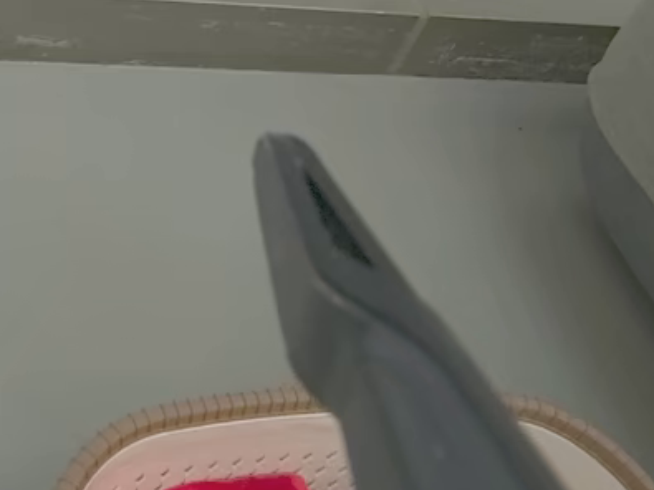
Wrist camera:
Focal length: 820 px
- The surface at x=0, y=216 to the surface at x=186, y=159, how far?
- 157 mm
- Give the depth of the surface at x=350, y=292 relative to the camera.
- 83 mm
- Q: distance between the surface at x=159, y=426 and the surface at x=562, y=283?
- 420 mm
- How far away from the viewer does the surface at x=563, y=136 sit?
- 814 mm
- Could you check which is nearer to the camera, the surface at x=0, y=216 or the surface at x=159, y=426?
- The surface at x=159, y=426
- What distance is the surface at x=562, y=283 from the camera at?
- 692 mm
